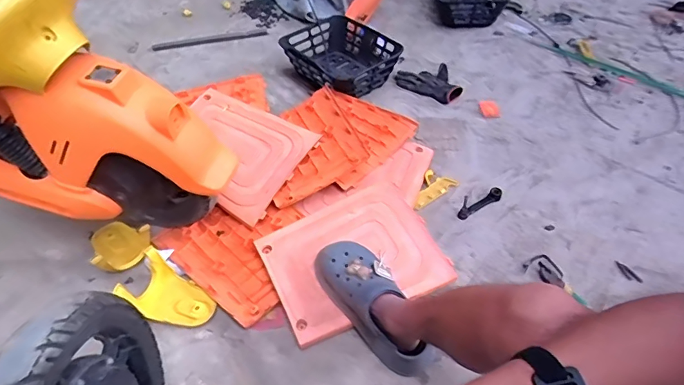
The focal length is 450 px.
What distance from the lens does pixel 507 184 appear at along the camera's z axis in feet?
3.62

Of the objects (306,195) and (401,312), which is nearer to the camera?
(401,312)

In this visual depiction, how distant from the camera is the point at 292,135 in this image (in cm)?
108.1

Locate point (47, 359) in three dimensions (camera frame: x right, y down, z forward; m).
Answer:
(-0.283, 0.160, 0.452)

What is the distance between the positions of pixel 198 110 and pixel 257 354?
1.947 feet

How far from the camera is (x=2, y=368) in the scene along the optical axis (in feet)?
1.41

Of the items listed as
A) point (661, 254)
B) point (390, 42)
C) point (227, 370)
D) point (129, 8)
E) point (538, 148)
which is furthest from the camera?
point (129, 8)

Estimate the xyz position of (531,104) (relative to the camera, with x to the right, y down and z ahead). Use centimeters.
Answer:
(57.9, -26.8, 135.0)

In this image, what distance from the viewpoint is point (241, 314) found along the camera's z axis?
871 mm

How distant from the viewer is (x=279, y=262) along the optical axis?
2.949 ft

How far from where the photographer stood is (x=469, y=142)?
1217 millimetres

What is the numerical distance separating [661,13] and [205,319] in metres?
2.18

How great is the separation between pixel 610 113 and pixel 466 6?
30.19 inches

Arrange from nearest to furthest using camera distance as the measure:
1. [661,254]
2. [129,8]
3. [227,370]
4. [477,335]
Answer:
1. [477,335]
2. [227,370]
3. [661,254]
4. [129,8]

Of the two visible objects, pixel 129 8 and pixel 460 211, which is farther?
pixel 129 8

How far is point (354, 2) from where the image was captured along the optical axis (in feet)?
5.52

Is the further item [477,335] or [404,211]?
[404,211]

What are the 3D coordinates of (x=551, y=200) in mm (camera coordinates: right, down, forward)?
(500, 20, 1054)

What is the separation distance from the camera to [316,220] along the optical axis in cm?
95.8

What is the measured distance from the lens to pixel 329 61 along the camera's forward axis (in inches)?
58.45

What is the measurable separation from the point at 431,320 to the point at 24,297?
31.83 inches

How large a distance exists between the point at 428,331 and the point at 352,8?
4.569 ft

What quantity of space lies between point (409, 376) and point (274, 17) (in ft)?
4.68
